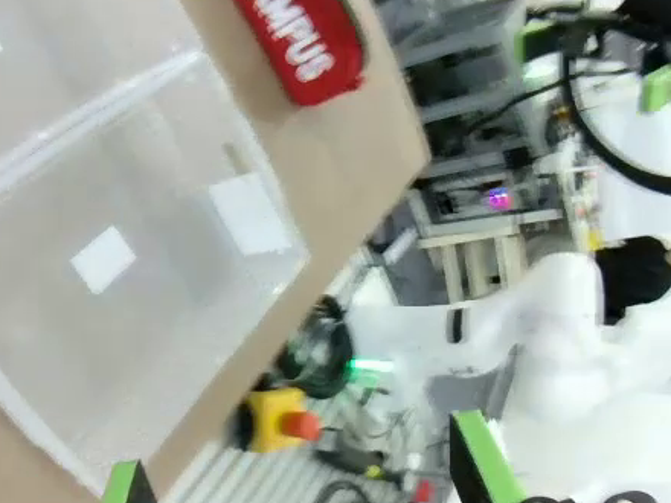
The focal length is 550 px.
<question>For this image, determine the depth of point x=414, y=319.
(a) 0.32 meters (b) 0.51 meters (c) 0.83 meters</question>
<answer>c</answer>
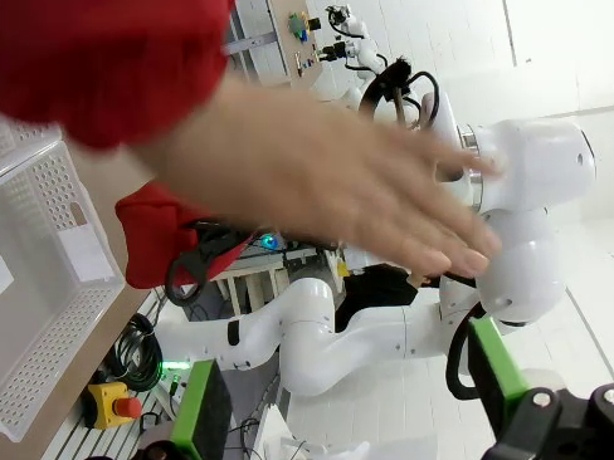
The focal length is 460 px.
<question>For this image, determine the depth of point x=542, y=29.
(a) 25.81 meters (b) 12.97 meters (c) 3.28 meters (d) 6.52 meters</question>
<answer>c</answer>
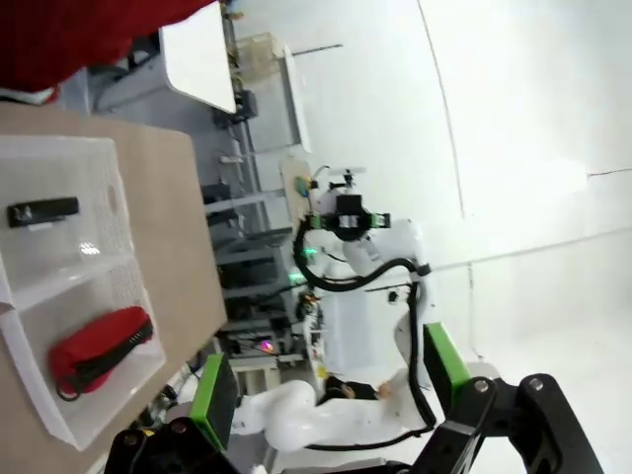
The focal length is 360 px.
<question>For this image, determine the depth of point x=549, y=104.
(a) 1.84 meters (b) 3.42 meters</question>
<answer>b</answer>
